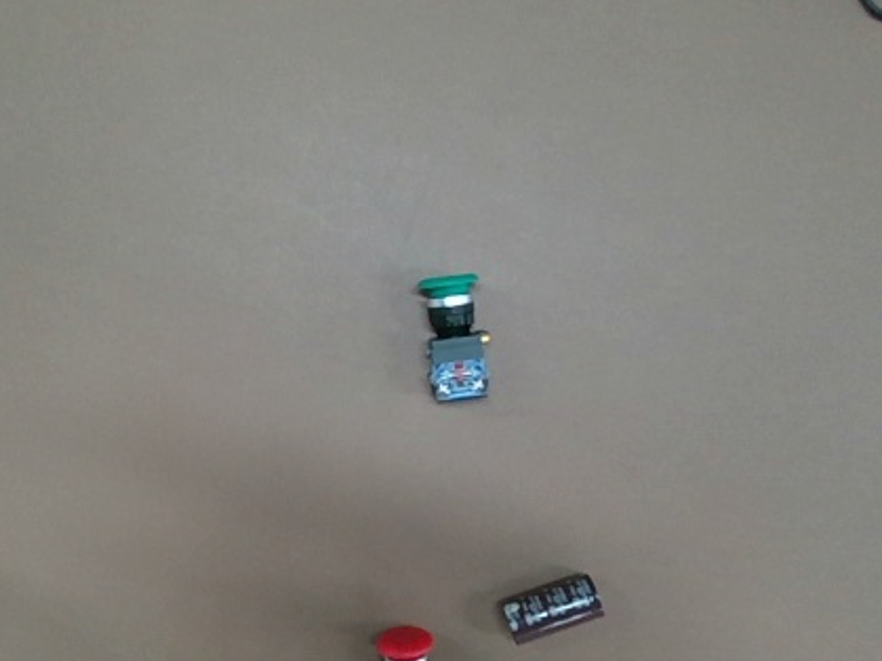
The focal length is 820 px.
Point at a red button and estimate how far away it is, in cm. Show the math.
Pixel: (401, 645)
Endpoints: (377, 644), (432, 644)
Size in pixels = 432 - 377 = 55 px
True size ≈ 3.6 cm
Distance from the camera = focal length · true size / size in pixels = 820 · 3.6 / 55 = 53.7 cm
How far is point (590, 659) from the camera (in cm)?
55.8
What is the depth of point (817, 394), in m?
0.529
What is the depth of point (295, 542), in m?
0.560
